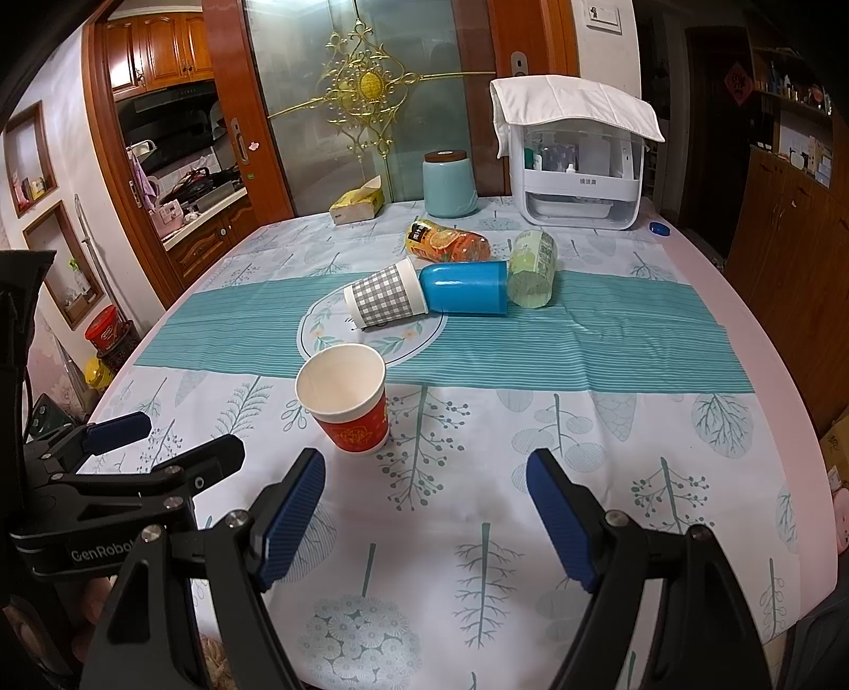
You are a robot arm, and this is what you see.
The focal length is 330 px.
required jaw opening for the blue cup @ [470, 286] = 0.059 m
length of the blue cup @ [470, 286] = 0.093 m
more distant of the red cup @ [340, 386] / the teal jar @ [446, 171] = the teal jar
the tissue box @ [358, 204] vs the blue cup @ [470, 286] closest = the blue cup
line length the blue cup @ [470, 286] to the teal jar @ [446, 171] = 0.356 m
